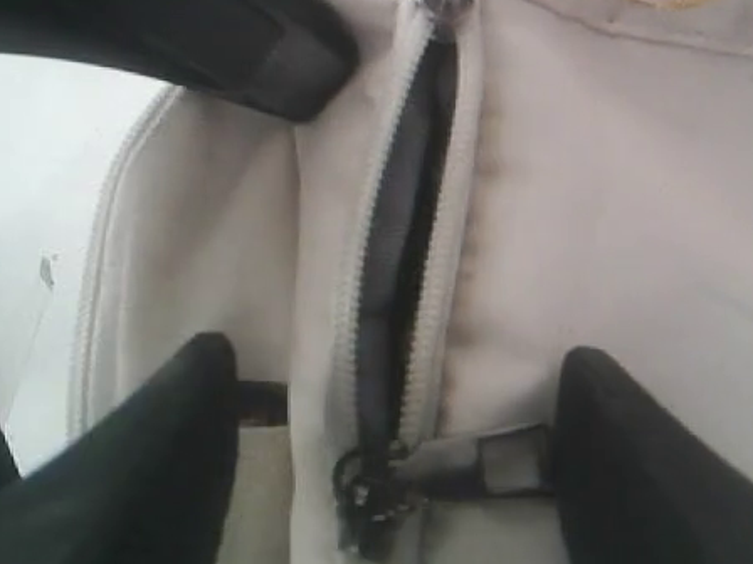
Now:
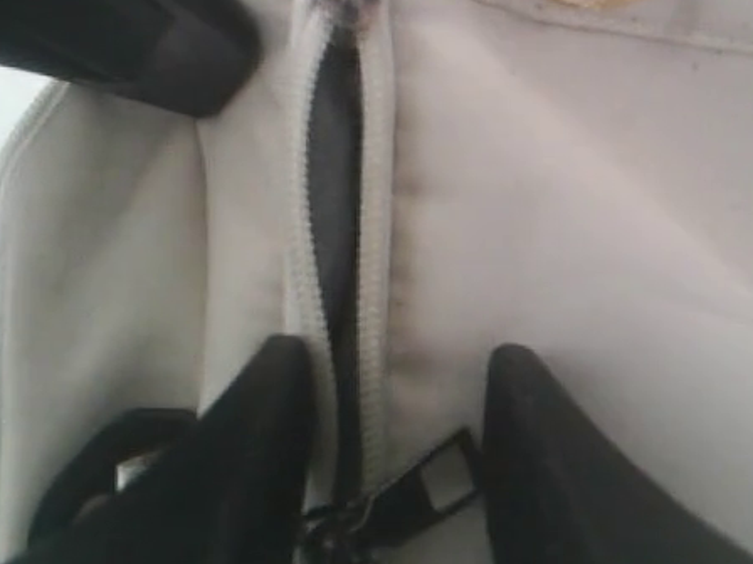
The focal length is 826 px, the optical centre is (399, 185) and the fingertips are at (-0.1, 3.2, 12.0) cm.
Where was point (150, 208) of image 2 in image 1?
[248, 203]
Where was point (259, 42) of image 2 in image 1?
[358, 53]
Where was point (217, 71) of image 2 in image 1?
[317, 79]
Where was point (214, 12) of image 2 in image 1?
[319, 27]
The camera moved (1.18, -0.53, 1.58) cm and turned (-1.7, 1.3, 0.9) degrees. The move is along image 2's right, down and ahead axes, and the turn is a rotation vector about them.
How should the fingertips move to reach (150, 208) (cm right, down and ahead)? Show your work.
Match in image 1: (248, 203)
Lens distortion: small
Without the rotation = (248, 203) rotated by (1.7, -1.3, -0.9) degrees = (229, 181)
Parallax in x = 229 - 150 = 79 px
Pixels from centre = 229 - 399 = -170 px
Depth = (focal length * move right - pixels from centre * move ahead) / parallax = (826 * 1.18 - (-170) * 1.58) / 79 = (974.68 - (-268.6)) / 79 = 1243.28 / 79 = 15.7 cm
Right of the camera = (x - centre x) * depth / focal length = (150 - 399) * 15.7 / 826 = -4.7 cm
Down from the camera = (y - centre y) * depth / focal length = (208 - 185) * 15.7 / 826 = 0.4 cm
Offset = (right, down, depth) - fingertips = (-4.7, 0.4, 15.7) - (-0.1, 3.2, 12.0) = (-4.6, -2.8, 3.7) cm
Between the fingers? no
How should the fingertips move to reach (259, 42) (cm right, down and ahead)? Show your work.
Match in image 1: (358, 53)
Lens distortion: small
Without the rotation = (358, 53) rotated by (1.7, -1.3, -0.9) degrees = (337, 28)
Parallax in x = 337 - 259 = 78 px
Pixels from centre = 337 - 399 = -62 px
Depth = (focal length * move right - pixels from centre * move ahead) / parallax = (826 * 1.18 - (-62) * 1.58) / 78 = (974.68 - (-97.96)) / 78 = 1072.64 / 78 = 13.8 cm
Right of the camera = (x - centre x) * depth / focal length = (259 - 399) * 13.8 / 826 = -2.3 cm
Down from the camera = (y - centre y) * depth / focal length = (42 - 185) * 13.8 / 826 = -2.4 cm
Offset = (right, down, depth) - fingertips = (-2.3, -2.4, 13.8) - (-0.1, 3.2, 12.0) = (-2.2, -5.6, 1.8) cm
Between the fingers? no
